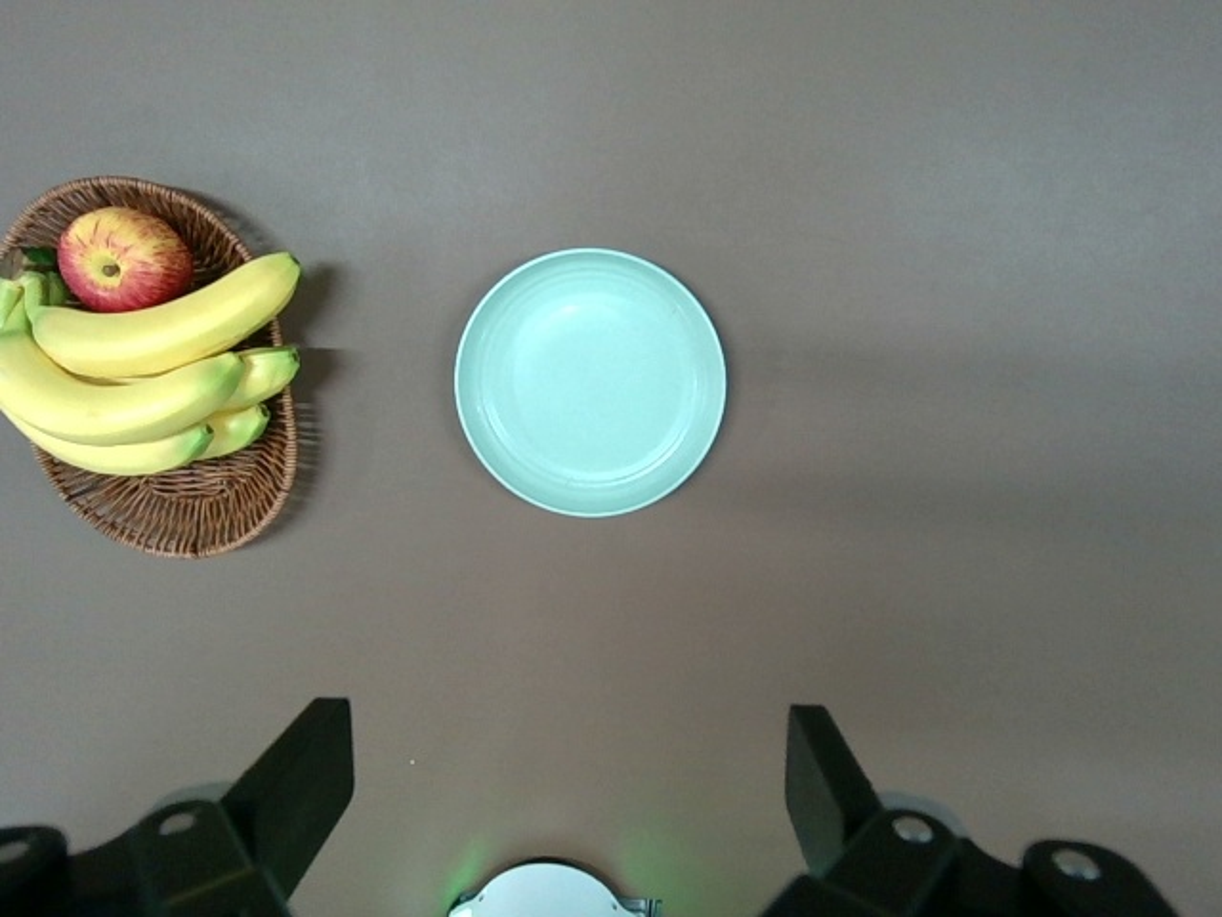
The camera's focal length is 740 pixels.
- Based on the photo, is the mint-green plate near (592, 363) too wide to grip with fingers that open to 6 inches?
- Yes.
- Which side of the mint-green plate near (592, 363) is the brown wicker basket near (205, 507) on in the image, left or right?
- Left.
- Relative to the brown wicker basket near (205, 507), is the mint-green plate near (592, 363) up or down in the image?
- Up.
